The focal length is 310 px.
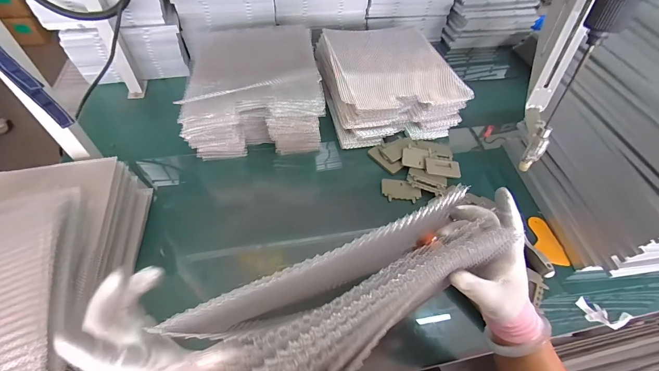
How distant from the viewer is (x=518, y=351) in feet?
1.157

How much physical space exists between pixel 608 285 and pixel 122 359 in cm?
85.8

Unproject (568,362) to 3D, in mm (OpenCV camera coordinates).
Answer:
(621, 461, 798)

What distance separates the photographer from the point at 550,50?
0.988 ft

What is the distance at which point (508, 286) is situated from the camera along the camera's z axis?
328 mm

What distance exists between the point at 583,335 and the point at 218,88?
1042mm

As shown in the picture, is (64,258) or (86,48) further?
(86,48)

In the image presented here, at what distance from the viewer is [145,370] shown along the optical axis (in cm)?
24.3

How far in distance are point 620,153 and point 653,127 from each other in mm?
65

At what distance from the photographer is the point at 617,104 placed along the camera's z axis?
0.466 metres

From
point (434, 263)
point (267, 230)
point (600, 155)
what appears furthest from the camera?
point (267, 230)

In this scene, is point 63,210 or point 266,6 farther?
point 266,6

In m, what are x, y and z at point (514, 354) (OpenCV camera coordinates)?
(0.215, 0.197, 0.357)

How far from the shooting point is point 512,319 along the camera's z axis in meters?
0.338

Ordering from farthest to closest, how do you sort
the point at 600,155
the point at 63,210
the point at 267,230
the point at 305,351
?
1. the point at 267,230
2. the point at 600,155
3. the point at 63,210
4. the point at 305,351

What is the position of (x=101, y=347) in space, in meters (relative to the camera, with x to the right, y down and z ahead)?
(-0.161, 0.114, 0.216)

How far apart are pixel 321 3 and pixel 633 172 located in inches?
31.87

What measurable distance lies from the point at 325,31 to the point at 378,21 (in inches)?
9.89

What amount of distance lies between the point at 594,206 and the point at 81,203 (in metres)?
0.856

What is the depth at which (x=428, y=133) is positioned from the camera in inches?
30.15

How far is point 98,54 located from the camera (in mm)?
736

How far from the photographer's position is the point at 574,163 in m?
0.580

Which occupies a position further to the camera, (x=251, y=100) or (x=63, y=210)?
(x=251, y=100)
